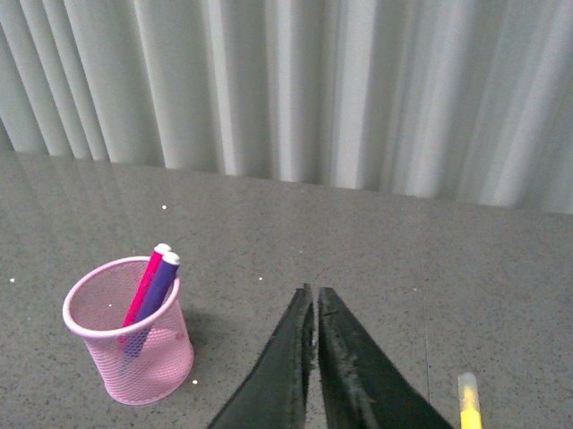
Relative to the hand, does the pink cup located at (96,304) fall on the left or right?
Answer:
left
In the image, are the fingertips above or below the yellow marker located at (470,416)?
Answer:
Above
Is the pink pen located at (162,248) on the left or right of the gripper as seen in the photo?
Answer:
left
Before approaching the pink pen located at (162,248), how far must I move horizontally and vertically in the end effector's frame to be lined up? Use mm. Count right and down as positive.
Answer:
[-112, 100]
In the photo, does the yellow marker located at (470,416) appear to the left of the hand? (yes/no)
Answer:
No
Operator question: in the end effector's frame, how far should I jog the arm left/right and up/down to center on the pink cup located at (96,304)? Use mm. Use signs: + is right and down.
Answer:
[-170, 144]
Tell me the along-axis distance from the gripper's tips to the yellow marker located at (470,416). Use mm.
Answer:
88
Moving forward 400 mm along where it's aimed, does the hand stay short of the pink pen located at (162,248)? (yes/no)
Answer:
No
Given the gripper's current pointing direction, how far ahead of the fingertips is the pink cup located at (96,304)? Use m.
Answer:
0.147
